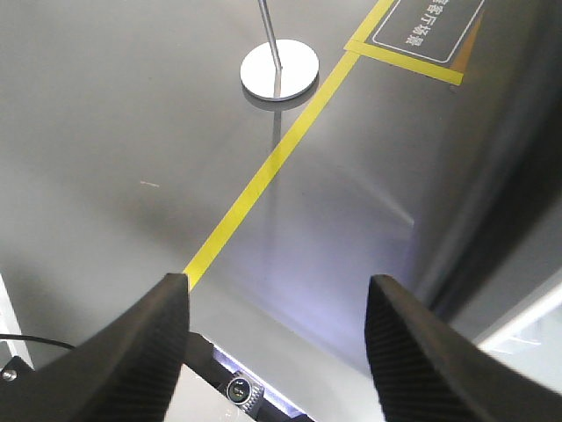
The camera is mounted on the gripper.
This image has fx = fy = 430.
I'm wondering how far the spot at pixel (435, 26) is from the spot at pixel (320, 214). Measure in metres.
0.83

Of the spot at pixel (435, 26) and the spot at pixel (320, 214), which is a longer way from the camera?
spot at pixel (435, 26)

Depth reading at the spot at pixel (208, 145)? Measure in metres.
1.42

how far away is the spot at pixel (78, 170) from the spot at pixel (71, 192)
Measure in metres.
0.09

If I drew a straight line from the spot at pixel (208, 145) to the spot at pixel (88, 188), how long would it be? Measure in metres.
0.41

